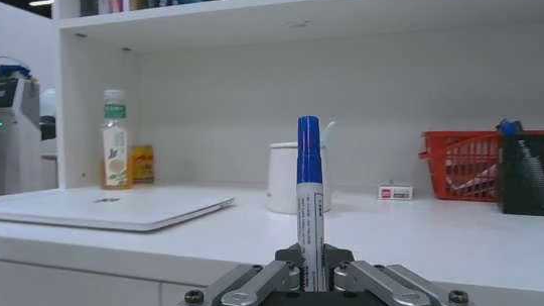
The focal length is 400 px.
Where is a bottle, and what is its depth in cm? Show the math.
Pixel: (117, 169)
Edge pixels: (102, 139), (128, 139)
Size in the image = 128 − 102 = 26 px
Real size ≈ 4.8 cm
Distance = focal length × real size ÷ size in the image = 400 × 4.8 ÷ 26 = 73.8 cm
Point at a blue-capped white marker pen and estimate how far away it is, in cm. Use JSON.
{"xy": [309, 159], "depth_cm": 21.9}
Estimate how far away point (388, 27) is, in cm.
76.2
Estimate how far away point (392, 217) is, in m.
0.508
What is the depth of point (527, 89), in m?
0.740
